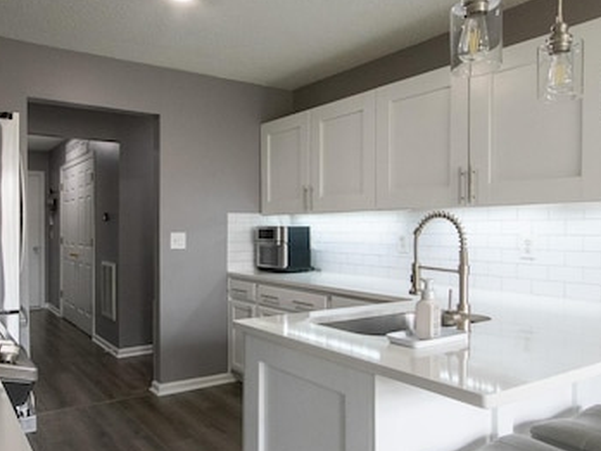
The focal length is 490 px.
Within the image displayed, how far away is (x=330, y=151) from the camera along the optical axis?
3.52 m

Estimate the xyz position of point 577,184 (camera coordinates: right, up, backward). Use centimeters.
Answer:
(116, 17, -232)

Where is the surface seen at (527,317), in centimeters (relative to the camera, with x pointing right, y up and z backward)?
(87, -36, -210)

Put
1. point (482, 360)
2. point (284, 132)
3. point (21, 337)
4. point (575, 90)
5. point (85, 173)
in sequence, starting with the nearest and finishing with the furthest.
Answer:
point (482, 360) < point (575, 90) < point (21, 337) < point (284, 132) < point (85, 173)

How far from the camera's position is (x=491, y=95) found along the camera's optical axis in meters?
2.63

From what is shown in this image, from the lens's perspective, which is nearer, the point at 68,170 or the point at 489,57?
the point at 489,57

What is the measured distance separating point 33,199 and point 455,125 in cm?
619

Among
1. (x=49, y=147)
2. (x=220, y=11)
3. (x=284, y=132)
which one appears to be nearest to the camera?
(x=220, y=11)

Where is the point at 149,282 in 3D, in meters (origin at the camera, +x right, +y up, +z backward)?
(-1.48, -0.55, -4.58)

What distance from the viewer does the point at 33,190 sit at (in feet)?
22.0

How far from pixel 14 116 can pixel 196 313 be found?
7.06ft

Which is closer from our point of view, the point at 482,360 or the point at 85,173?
the point at 482,360

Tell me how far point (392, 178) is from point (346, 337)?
1.75 metres

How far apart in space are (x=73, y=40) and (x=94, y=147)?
2352 mm

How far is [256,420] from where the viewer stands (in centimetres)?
168

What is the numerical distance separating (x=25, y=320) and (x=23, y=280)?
441 millimetres

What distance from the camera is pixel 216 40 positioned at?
10.2 ft

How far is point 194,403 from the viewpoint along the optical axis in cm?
339

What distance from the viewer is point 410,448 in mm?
1392

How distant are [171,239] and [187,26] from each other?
4.97ft

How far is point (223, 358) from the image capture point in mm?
3865

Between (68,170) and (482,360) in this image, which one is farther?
(68,170)

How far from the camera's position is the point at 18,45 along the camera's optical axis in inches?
112
